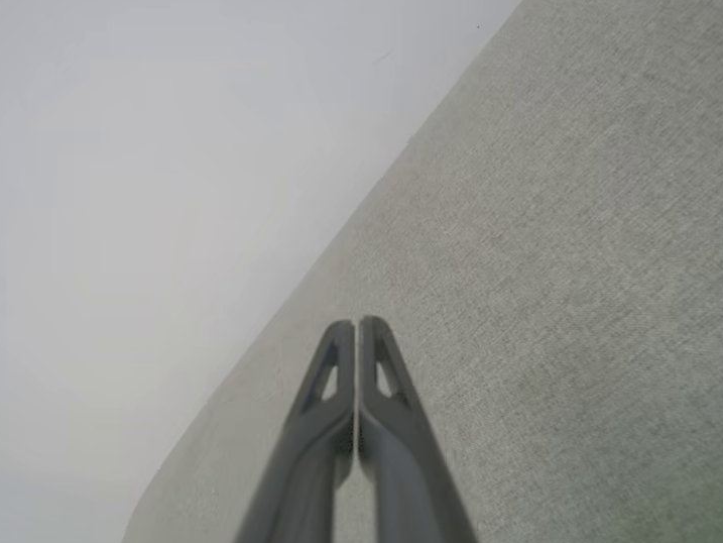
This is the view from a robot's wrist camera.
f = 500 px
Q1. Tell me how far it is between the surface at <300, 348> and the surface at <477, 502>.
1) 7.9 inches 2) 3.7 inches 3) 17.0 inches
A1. 1

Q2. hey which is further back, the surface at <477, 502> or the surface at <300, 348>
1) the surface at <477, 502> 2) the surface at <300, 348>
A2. 2

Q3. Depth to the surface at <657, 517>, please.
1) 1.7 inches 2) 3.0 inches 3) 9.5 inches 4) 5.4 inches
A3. 4

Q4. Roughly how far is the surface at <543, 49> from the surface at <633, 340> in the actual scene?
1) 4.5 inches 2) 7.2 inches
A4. 2

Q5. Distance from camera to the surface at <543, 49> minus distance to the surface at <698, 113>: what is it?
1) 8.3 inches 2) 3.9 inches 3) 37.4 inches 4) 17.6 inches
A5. 2

